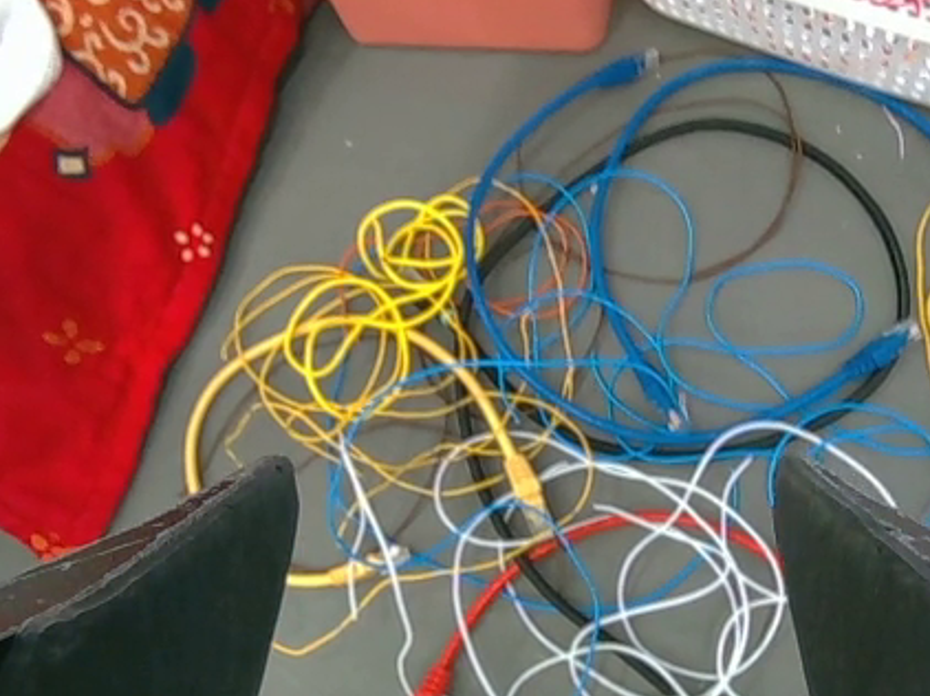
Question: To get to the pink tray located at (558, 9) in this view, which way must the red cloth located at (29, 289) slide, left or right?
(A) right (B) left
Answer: A

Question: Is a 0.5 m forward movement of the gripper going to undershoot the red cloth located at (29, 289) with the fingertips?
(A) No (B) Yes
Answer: A

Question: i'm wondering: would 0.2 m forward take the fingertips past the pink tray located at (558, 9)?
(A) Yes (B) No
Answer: B

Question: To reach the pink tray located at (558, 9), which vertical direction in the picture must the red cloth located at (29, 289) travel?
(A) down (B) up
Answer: B

